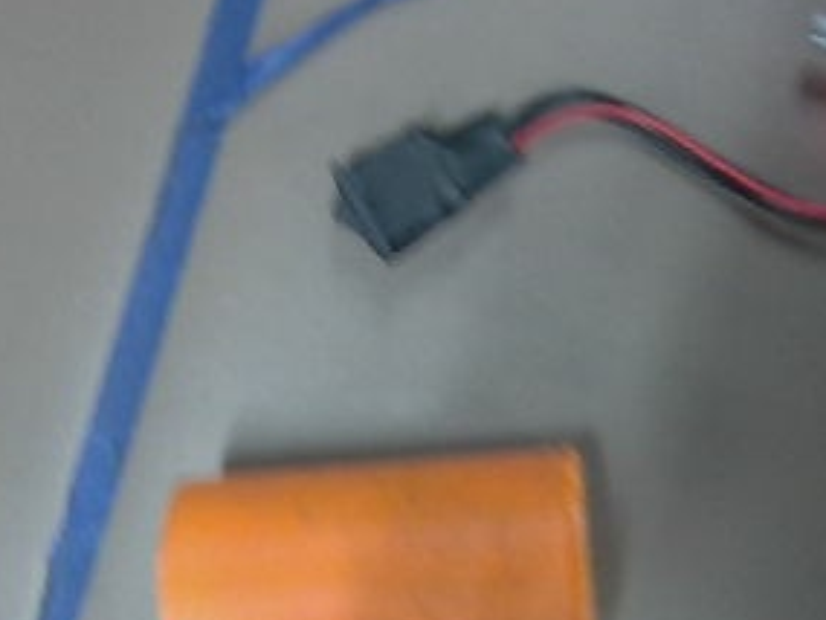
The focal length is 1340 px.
Which is narrower when measured in real life, the orange cylinder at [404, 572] or the black connector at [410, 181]?
black connector

In the frame, which way do you look from the black connector to find the orange cylinder: down or up?
down

